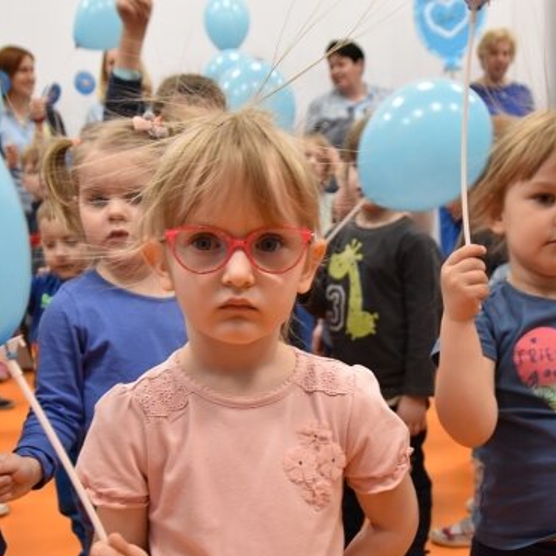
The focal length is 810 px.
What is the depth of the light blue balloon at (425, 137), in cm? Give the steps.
Opposite edges: (359, 142), (493, 142)
Actual span ~ 26.6 cm
Span in the image = 493 - 359 = 134 px
Depth = focal length * actual span / span in the image = 810 * 26.6 / 134 = 160.8 cm
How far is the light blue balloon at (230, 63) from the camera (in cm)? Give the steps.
Opposite edges: (204, 74), (242, 51)
Actual span ~ 15.7 cm
Span in the image = sqrt((242 - 204)**2 + (74 - 51)**2) = 44 px
Depth = focal length * actual span / span in the image = 810 * 15.7 / 44 = 289.0 cm
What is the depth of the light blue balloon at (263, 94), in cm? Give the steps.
Opposite edges: (218, 80), (296, 111)
Actual span ~ 24.6 cm
Span in the image = sqrt((296 - 218)**2 + (111 - 80)**2) = 84 px
Depth = focal length * actual span / span in the image = 810 * 24.6 / 84 = 237.2 cm
